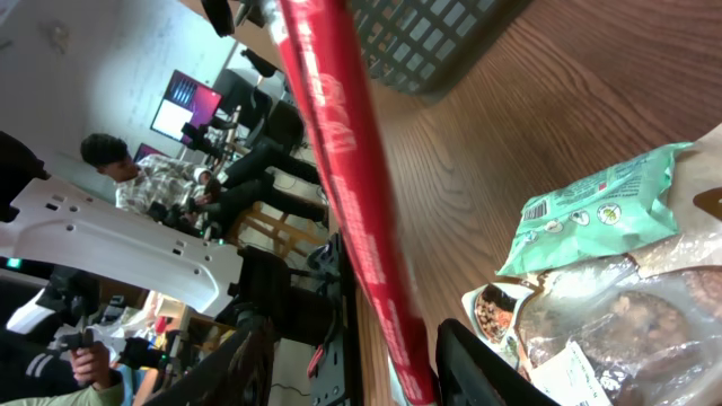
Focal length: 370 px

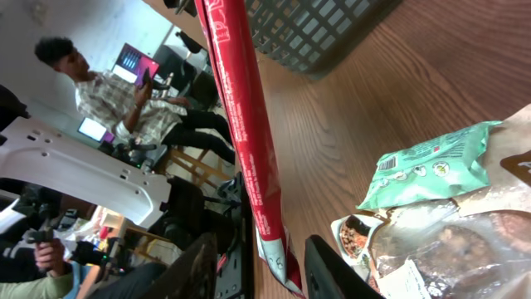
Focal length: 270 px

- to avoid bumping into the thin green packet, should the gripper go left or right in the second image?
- left
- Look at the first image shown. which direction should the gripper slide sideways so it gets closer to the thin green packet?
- right
